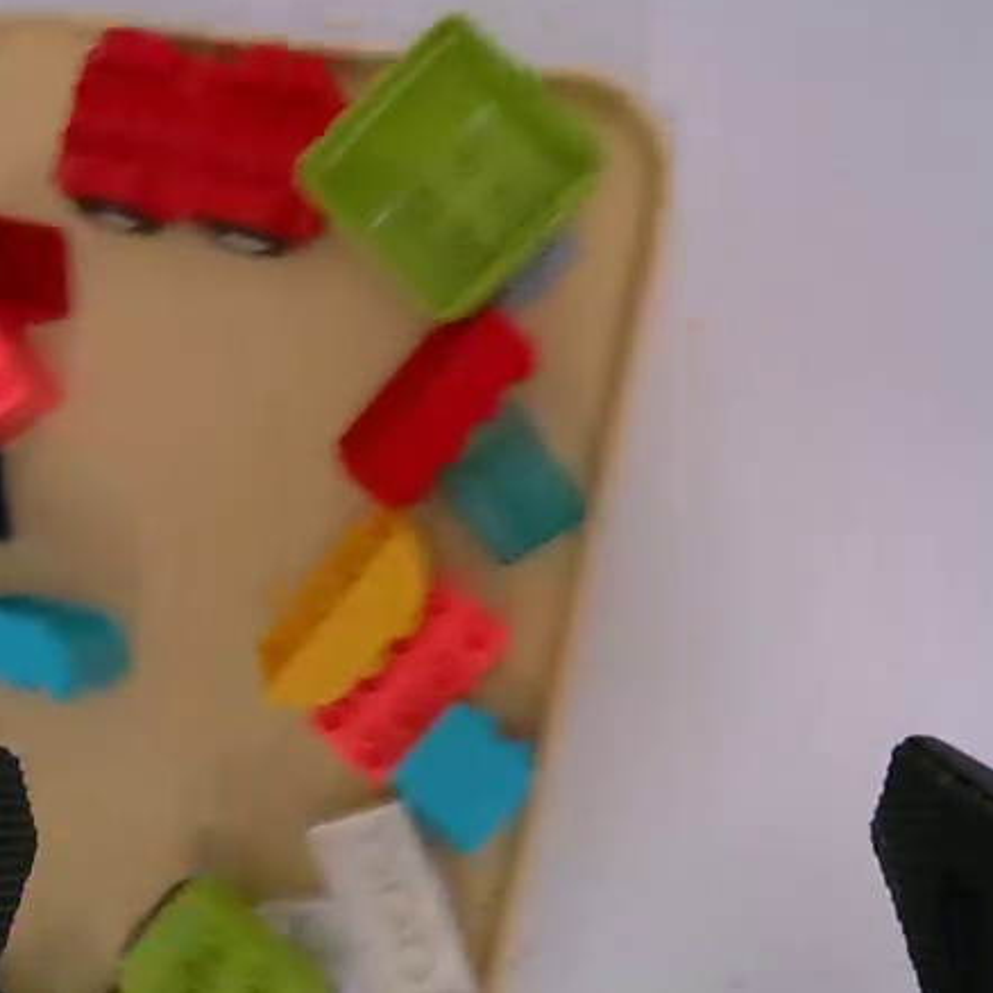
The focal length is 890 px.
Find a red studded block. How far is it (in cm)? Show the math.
Pixel: (418, 683)
Opposite edges: (340, 757), (483, 606)
Span in the image = √((483 − 340)² + (757 − 606)²) = 208 px
Actual span ≈ 6.5 cm
Depth = focal length × actual span ÷ span in the image = 890 × 6.5 ÷ 208 = 27.8 cm
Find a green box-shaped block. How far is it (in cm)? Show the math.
Pixel: (456, 166)
Opposite edges: (375, 251), (542, 79)
Span in the image = √((542 − 375)² + (251 − 79)²) = 240 px
Actual span ≈ 6.4 cm
Depth = focal length × actual span ÷ span in the image = 890 × 6.4 ÷ 240 = 23.7 cm
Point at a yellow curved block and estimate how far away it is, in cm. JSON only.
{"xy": [348, 610], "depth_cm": 25.2}
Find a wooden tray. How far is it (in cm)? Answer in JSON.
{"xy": [207, 416], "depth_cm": 29.9}
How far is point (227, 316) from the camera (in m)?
0.30
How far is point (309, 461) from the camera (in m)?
0.29
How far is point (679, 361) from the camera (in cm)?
27.0
